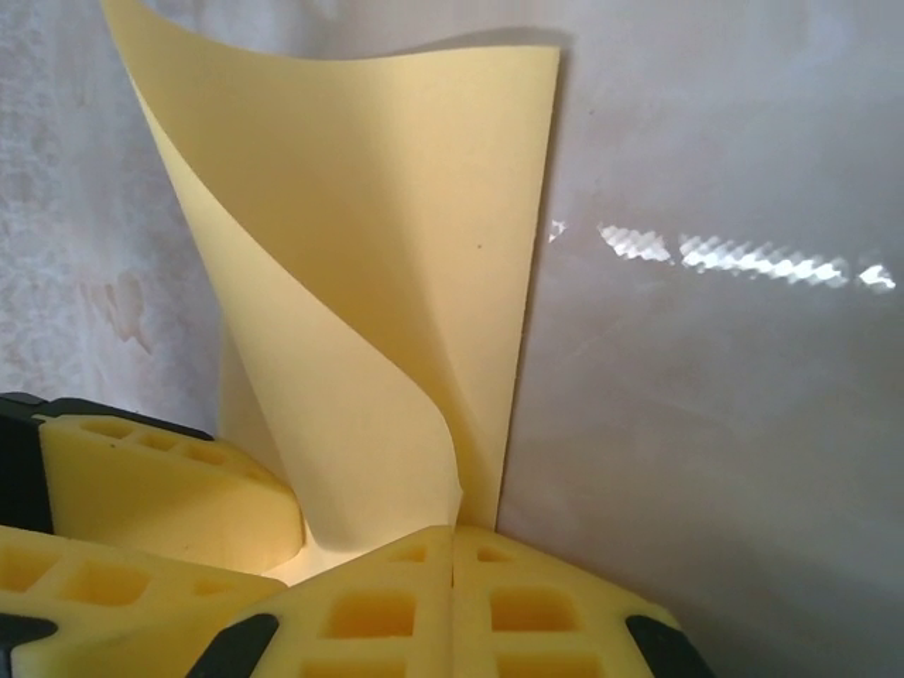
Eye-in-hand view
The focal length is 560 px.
Checking alignment with the paper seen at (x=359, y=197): does the arm go left or right? Left.
After going 2 inches forward, am I still short of the paper? True or false? False.
